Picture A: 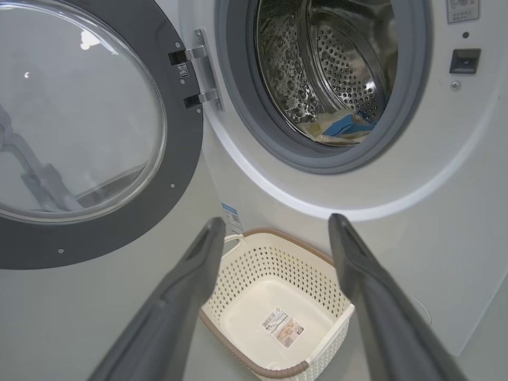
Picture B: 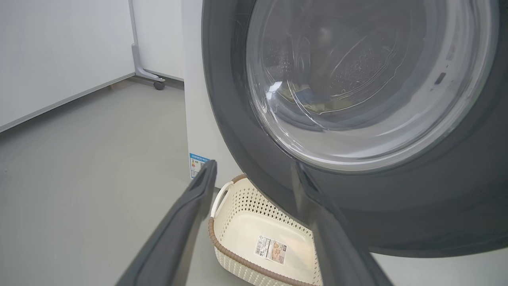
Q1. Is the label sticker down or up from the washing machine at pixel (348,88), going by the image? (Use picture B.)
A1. down

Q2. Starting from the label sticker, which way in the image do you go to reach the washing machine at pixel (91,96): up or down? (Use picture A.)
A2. up

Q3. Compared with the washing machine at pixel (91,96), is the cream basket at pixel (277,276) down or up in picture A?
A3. down

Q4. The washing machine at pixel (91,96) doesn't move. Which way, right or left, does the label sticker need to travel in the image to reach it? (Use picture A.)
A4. left

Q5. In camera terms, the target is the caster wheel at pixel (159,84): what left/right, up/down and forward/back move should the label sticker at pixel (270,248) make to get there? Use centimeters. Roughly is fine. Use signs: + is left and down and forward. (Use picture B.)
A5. [+60, -61, +64]

